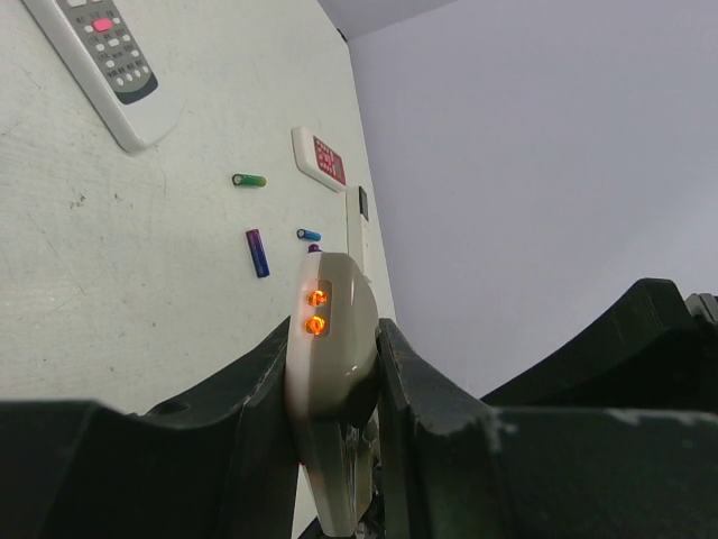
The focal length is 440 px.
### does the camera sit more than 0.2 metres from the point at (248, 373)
no

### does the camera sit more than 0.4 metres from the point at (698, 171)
yes

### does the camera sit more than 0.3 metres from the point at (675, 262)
yes

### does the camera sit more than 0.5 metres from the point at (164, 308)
no

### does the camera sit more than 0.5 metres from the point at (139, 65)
no

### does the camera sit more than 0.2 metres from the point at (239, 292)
yes

